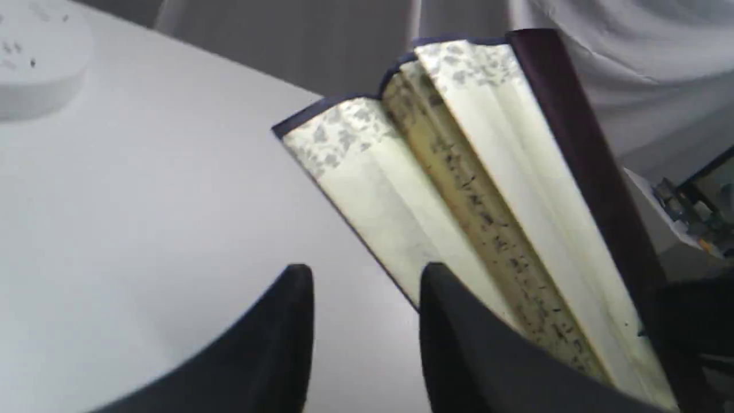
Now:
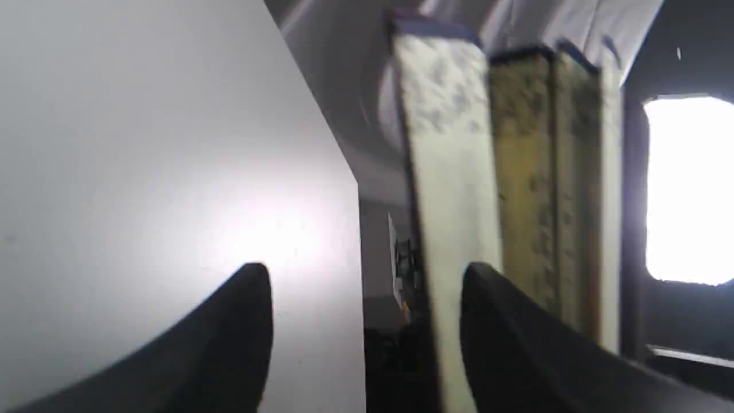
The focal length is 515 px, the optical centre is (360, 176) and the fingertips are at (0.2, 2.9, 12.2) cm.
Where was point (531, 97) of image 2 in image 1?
[403, 99]
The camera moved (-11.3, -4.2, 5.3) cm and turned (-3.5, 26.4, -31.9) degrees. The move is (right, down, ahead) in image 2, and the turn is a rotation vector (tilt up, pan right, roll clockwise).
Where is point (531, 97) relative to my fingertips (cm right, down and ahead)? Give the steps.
Same point in image 1: (403, 99)
Lens distortion: small
With the camera's turn undone = (403, 99) rotated by (3.5, -26.4, 31.9) degrees = (216, 32)
Shift in x = 216 − 531 = -315 px
Pixels from centre = 216 − 360 = -144 px
Depth = (focal length × move right − pixels from centre × move ahead) ÷ shift = (515 × (-11.3) − (-144) × 5.3) ÷ (-315) = (-5819.5 − (-763.2)) ÷ (-315) = -5056.3 ÷ (-315) = 16.1 cm
Right of the camera = (x − centre x) × depth ÷ focal length = (531 − 360) × 16.1 ÷ 515 = 5.3 cm
Down from the camera = (y − centre y) × depth ÷ focal length = (97 − 176) × 16.1 ÷ 515 = -2.5 cm
Offset = (right, down, depth) − fingertips = (5.3, -2.5, 16.1) − (0.2, 2.9, 12.2) = (5.1, -5.4, 3.9) cm
Is that point where the fingertips would close? no
